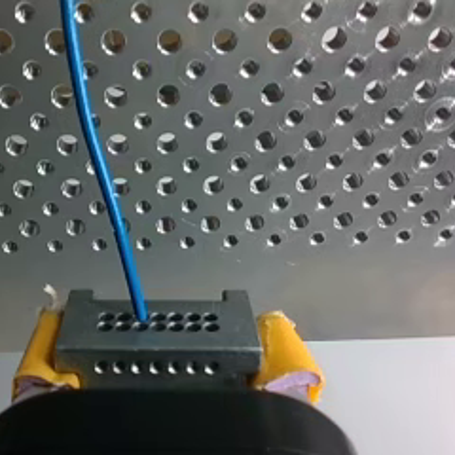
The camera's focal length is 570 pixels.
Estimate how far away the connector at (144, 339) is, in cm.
11.5
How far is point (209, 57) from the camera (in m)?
0.211
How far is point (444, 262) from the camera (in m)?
0.278
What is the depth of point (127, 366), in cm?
11.7
